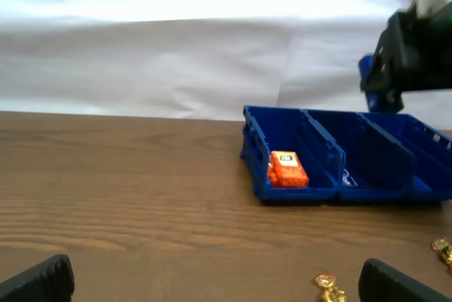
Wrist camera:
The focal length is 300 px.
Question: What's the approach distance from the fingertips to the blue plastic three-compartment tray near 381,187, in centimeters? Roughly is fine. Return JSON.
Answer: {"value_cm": 31}

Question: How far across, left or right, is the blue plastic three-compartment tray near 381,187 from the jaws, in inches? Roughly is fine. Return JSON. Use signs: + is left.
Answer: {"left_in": -9}

